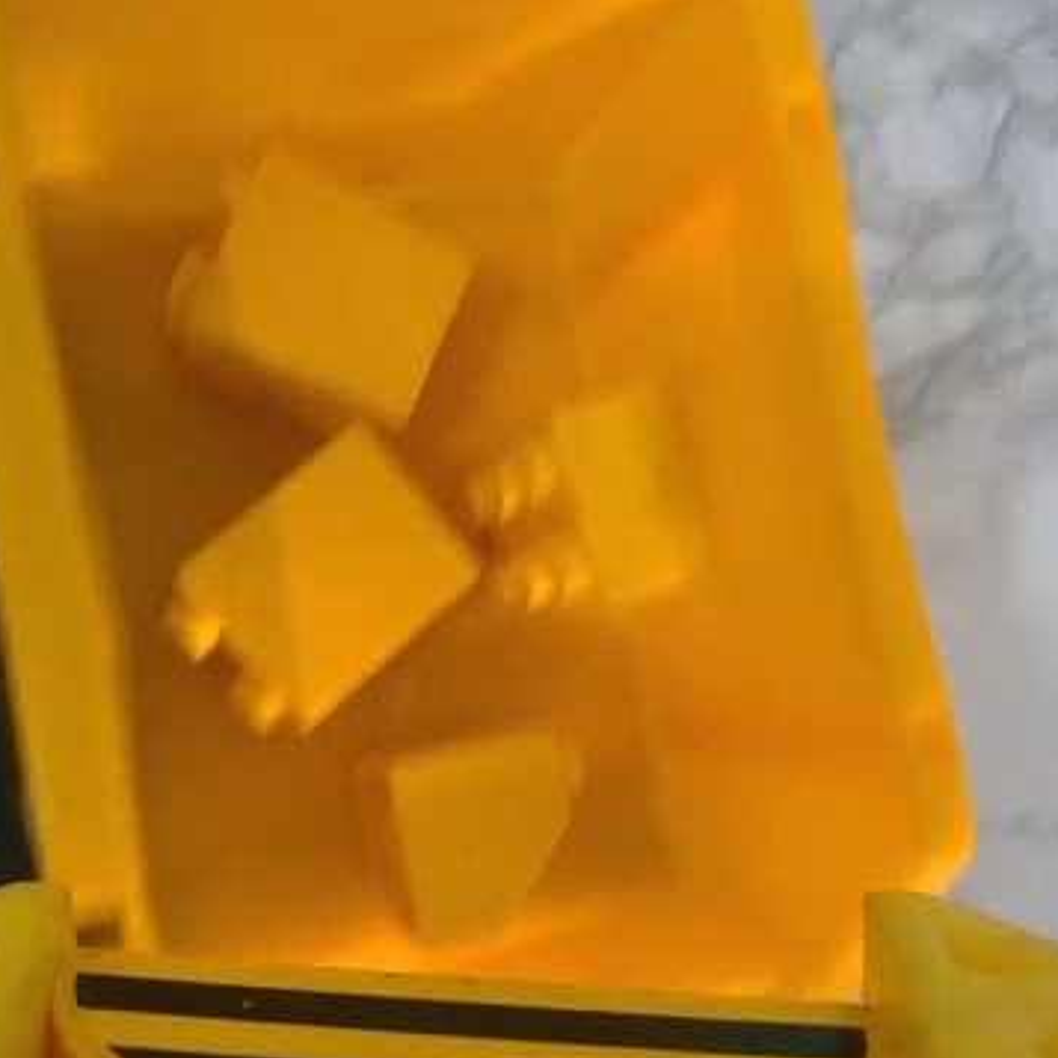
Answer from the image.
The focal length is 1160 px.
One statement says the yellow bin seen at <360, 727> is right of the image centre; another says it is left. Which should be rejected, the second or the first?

The first.

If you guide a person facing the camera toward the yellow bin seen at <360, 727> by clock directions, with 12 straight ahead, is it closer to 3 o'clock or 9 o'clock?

3 o'clock.

